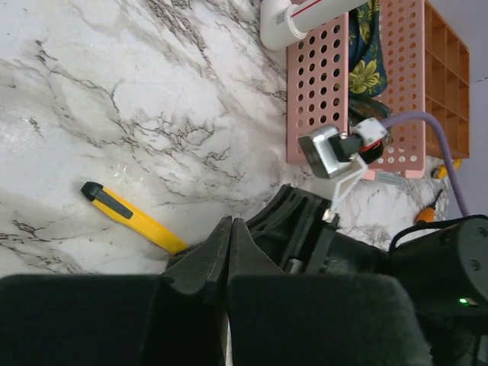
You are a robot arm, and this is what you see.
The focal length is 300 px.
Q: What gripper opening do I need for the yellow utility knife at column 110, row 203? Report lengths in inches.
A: Something like 0.6 inches.
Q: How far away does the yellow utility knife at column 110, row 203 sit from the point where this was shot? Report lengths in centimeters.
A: Depth: 21.5 centimeters.
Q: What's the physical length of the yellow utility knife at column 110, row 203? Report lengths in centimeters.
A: It's 9.4 centimeters long.
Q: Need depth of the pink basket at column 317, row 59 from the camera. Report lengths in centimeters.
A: It's 31.7 centimeters away.
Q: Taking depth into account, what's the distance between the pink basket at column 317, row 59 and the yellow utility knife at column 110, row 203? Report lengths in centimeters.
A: Straight line: 25.0 centimeters.
